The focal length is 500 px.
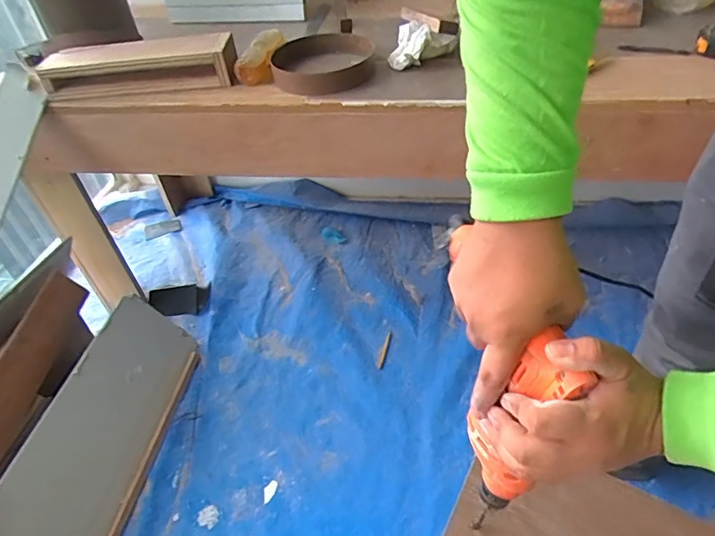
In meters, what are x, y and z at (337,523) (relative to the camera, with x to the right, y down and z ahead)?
(-0.038, 0.483, 0.947)

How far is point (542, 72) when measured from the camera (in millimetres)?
327

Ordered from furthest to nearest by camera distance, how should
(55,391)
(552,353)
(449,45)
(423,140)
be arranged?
(55,391), (449,45), (423,140), (552,353)

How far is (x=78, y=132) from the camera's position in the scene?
977mm

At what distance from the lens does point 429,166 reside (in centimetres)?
88.2

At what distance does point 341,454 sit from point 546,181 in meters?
0.855

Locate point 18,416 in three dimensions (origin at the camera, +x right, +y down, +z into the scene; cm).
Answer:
(-66.4, 29.0, 98.3)

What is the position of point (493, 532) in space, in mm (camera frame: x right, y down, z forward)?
(136, 266, 504)

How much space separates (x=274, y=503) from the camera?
99.0 cm

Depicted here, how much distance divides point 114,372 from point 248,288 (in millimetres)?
435

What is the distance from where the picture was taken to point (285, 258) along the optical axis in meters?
1.527

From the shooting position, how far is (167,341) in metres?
1.239

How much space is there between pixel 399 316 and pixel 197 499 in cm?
62.5

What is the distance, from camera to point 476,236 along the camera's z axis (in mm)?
381

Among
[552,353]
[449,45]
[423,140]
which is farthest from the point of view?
[449,45]

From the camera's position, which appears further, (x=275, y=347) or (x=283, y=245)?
(x=283, y=245)

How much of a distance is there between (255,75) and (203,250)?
81.2 centimetres

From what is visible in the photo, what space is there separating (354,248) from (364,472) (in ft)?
2.265

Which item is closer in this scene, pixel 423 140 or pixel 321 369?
pixel 423 140

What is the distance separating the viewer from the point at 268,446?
1076 mm

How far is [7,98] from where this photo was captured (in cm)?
92.4

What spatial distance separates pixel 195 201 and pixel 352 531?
49.39 inches

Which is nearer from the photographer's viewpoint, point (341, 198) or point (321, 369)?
point (321, 369)
